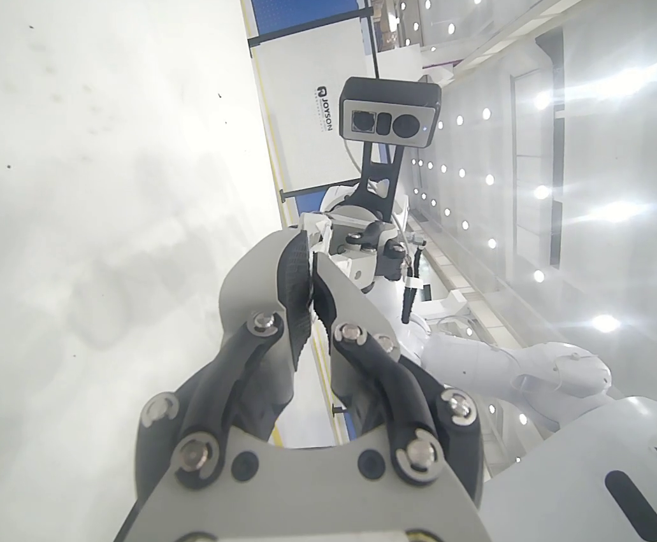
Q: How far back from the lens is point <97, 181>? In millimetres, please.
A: 202 millimeters
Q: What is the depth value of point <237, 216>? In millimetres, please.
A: 470 millimeters
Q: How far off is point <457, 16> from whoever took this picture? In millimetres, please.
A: 4847 millimeters
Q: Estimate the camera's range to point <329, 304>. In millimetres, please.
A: 109 millimeters
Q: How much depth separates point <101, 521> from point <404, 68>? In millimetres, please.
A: 4581 millimeters
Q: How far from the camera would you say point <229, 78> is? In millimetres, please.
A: 476 millimeters
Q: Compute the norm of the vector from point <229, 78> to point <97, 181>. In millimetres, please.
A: 375 millimeters
